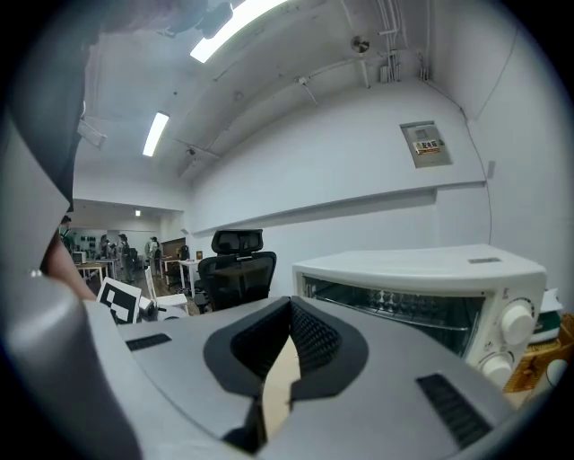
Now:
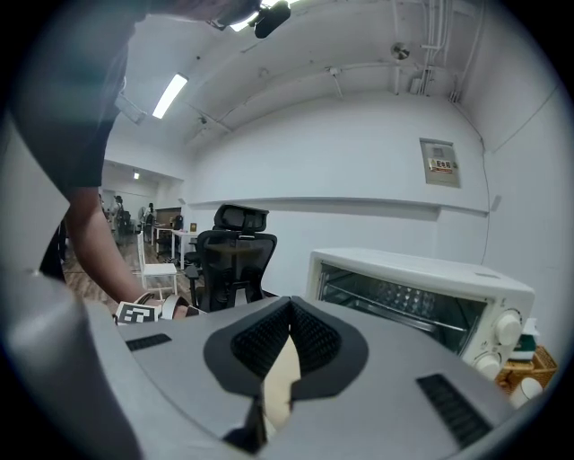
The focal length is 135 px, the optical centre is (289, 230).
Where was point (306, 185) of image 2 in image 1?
[298, 196]
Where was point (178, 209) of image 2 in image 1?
[183, 240]
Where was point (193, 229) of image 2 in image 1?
[199, 257]
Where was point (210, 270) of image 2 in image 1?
[215, 295]
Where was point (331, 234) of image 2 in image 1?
[332, 239]
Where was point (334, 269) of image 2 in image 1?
[318, 280]
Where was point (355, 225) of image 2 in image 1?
[354, 225]
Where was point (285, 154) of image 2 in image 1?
[273, 170]
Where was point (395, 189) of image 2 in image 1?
[385, 181]
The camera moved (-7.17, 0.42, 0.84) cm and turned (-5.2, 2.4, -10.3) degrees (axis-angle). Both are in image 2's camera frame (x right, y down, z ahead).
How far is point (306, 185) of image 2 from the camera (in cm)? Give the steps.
In image 1: (298, 196)
Lens distortion: small
Without the rotation = (298, 196) rotated by (5.2, -2.4, 10.3) degrees = (300, 185)
Shift in x = 300 − 306 = -6 px, too small to triangulate
Depth by eye ≈ 159.7 cm
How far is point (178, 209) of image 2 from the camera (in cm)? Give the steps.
In image 1: (183, 240)
Lens distortion: too large to triangulate
Depth by eye ≈ 330.9 cm
